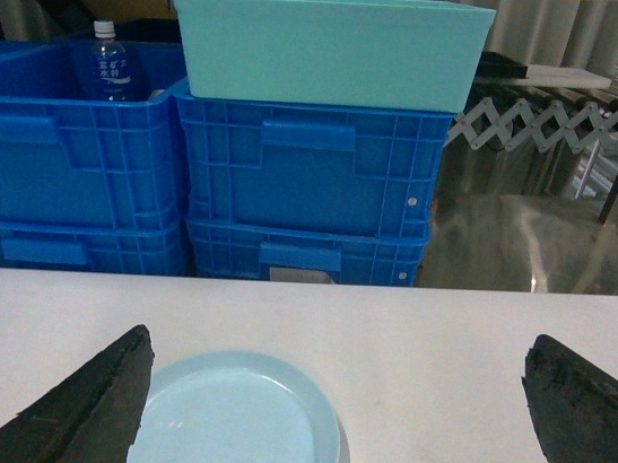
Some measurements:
- farther one between the spot at pixel (377, 78) and the spot at pixel (557, 101): the spot at pixel (557, 101)
- depth at the spot at pixel (0, 156): 504 mm
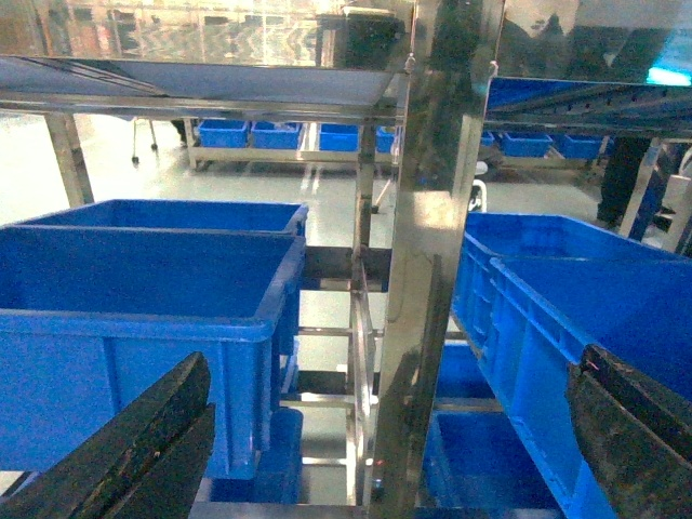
- farther one between the spot at pixel (243, 402) and the spot at pixel (630, 436): the spot at pixel (243, 402)
- depth at the spot at pixel (372, 258): 1106 mm
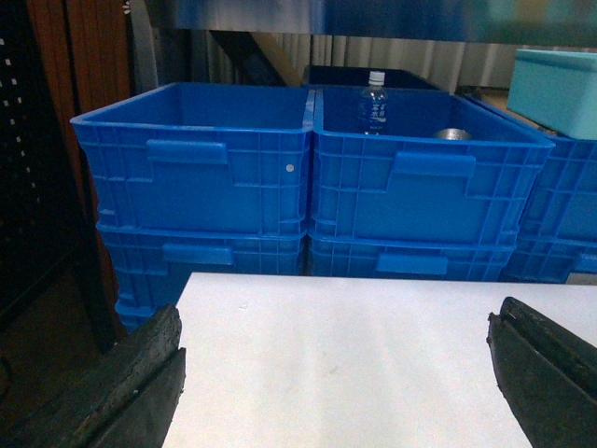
- farther one between the spot at pixel (559, 279) and the spot at pixel (410, 304): the spot at pixel (559, 279)
- depth at the spot at pixel (206, 373): 399 mm
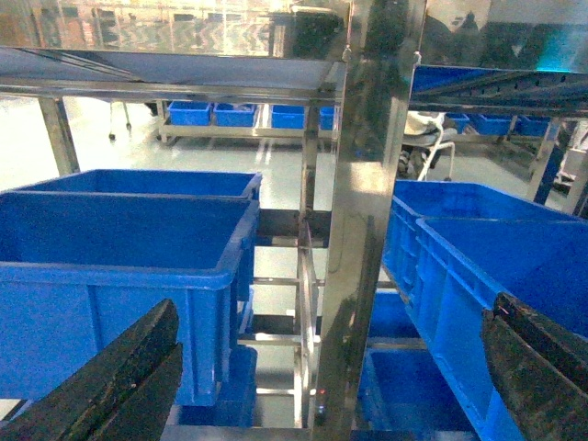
- farther one between the spot at pixel (443, 287) and the spot at pixel (193, 302): the spot at pixel (443, 287)
- depth at the spot at pixel (571, 372): 74 mm
